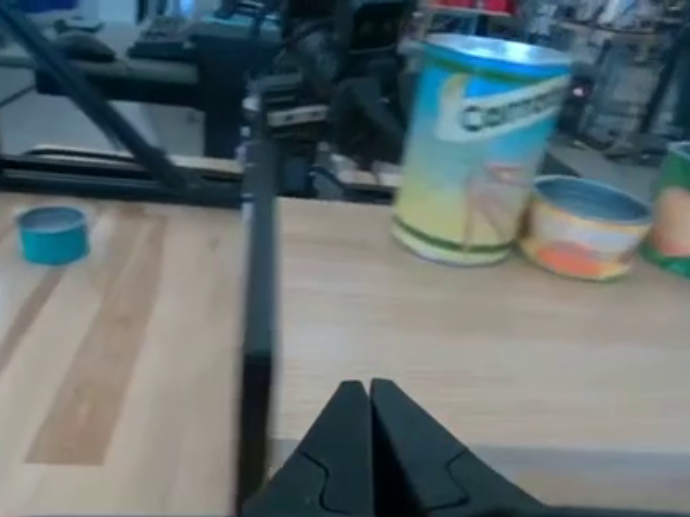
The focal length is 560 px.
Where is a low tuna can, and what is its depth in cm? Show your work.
Location: (589, 222)
Endpoints: (528, 216), (640, 242)
Size in pixels = sqrt((640 - 528)^2 + (242 - 216)^2) = 115 px
Physical size: about 5.9 cm
Distance from the camera = focal length * physical size / size in pixels = 560 * 5.9 / 115 = 28.7 cm
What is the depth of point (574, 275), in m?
0.303
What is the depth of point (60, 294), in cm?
49.0
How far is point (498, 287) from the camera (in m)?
0.283
